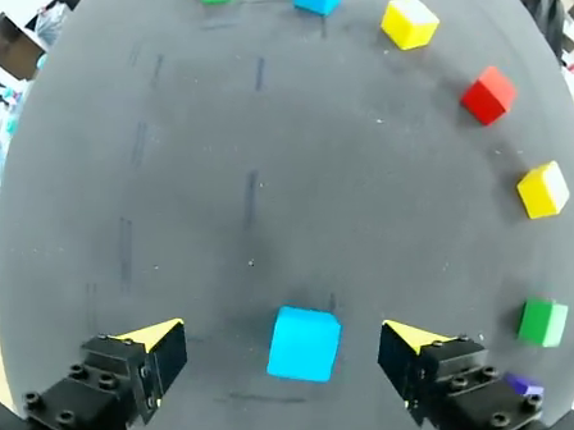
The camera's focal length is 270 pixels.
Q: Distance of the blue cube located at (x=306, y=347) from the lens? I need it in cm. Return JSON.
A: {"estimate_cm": 11.3}
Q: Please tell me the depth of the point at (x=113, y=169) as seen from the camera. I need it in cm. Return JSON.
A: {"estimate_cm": 16.2}
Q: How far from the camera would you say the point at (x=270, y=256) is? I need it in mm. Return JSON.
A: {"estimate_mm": 150}
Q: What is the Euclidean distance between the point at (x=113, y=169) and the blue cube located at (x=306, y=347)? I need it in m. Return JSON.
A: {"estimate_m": 0.170}
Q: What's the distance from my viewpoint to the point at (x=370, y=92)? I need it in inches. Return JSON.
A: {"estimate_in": 6.5}
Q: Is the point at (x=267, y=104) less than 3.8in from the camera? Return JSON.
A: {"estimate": false}
